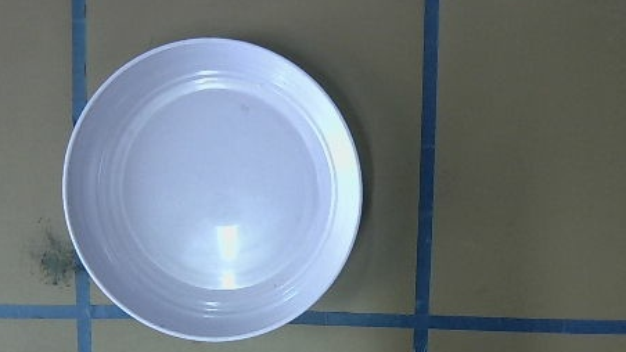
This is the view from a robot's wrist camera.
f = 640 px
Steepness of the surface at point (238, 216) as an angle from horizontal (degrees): 0
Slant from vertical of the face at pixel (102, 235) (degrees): 54
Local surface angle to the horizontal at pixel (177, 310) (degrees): 39
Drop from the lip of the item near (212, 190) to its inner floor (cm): 2.1
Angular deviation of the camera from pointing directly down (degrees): 5
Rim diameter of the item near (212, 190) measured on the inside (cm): 19.1
